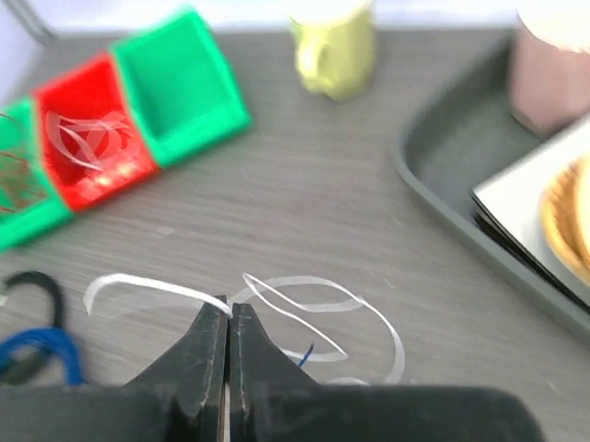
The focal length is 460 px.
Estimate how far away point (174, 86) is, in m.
0.631
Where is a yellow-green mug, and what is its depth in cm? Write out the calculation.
Position in the image: (323, 4)
Opposite edges: (294, 39), (375, 35)
Apparent span = √((375 − 294)² + (39 − 35)²) = 81 px
Physical span ≈ 8.5 cm
Distance = focal length × physical span ÷ apparent span = 460 × 8.5 ÷ 81 = 48.3 cm
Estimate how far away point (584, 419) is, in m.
0.321
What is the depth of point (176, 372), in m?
0.085
